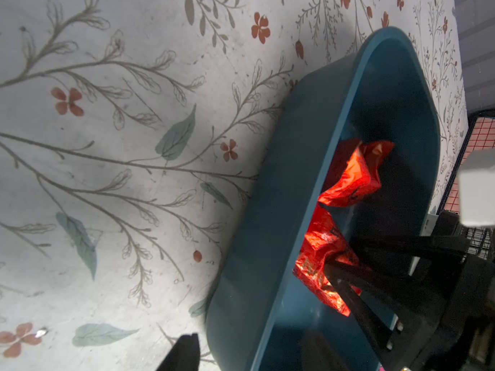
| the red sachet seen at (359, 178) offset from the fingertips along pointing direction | 121 mm |
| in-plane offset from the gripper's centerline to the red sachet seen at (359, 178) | right: 90 mm and up: 21 mm |
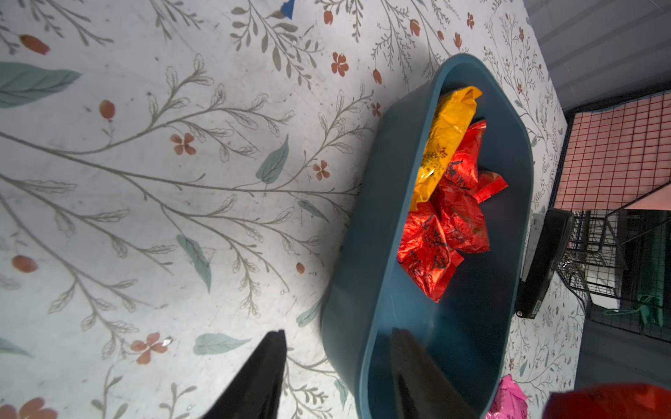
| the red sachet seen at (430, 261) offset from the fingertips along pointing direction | 92 mm |
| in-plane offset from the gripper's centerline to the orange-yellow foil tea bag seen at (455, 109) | right: 84 mm and up: 72 mm |
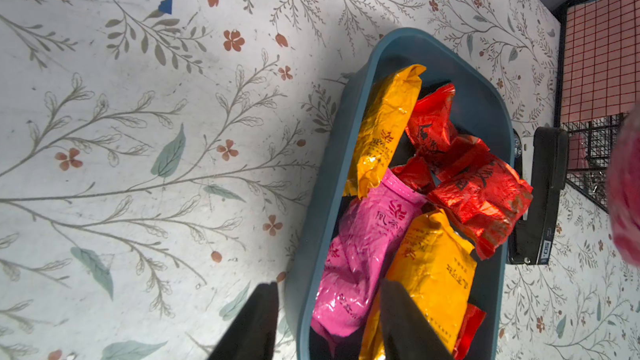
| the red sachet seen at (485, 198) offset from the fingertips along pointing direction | 96 mm |
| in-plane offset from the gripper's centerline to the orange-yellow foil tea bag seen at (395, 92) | right: 52 mm and up: 31 mm |
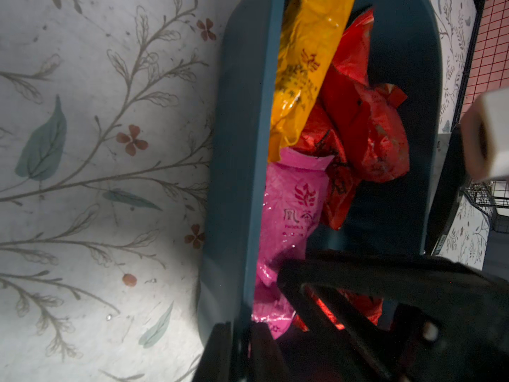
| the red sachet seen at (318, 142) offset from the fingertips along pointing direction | 78 mm |
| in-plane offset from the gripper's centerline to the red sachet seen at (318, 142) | right: 49 mm and up: 52 mm |
